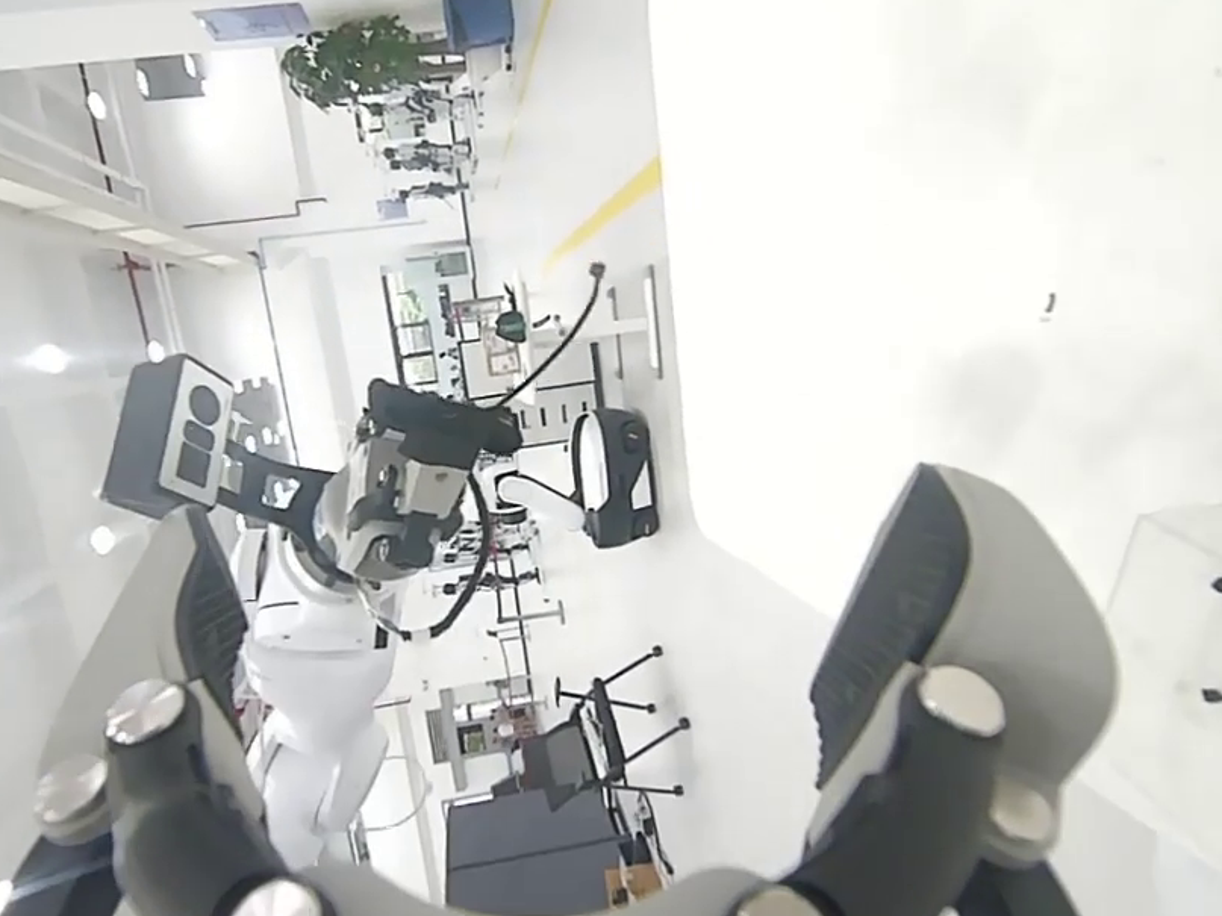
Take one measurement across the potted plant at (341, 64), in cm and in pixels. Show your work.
True size ≈ 106.1 cm
Edge pixels: (290, 81), (423, 40)
Size in the image = √((423 − 290)² + (81 − 40)²) = 139 px
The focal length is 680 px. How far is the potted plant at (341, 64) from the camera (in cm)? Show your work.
Distance from the camera = focal length × true size / size in the image = 680 × 106.1 / 139 = 519.1 cm
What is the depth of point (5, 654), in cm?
500.7
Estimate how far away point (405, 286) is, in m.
6.794
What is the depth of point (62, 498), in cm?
574.6
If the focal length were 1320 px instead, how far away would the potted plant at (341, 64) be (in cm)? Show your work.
Distance from the camera = focal length × true size / size in the image = 1320 × 106.1 / 139 = 1007.6 cm
